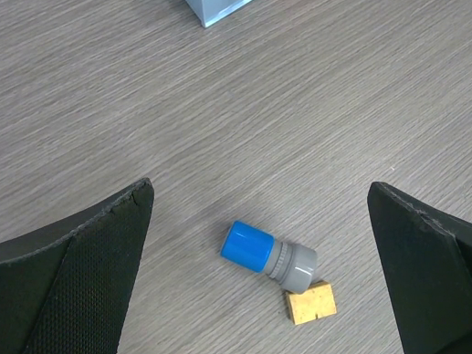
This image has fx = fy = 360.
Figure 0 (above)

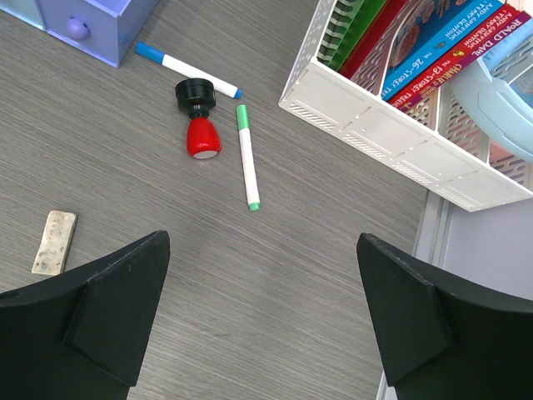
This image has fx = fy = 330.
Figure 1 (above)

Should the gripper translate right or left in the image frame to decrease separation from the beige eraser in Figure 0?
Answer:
Right.
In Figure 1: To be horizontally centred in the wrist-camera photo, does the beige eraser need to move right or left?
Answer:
Right.
